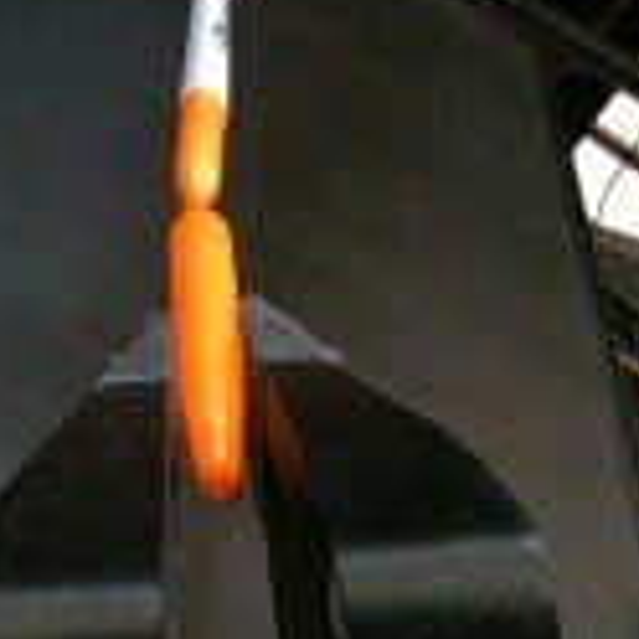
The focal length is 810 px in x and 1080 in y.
the spot at (456, 126) observed depth: 0.634 m
camera-to-spot at (538, 141) distance: 0.682 m
depth of the spot at (368, 363): 0.470 m
the spot at (146, 255) distance from viewpoint: 0.425 m
distance from camera to the spot at (208, 595): 0.357 m
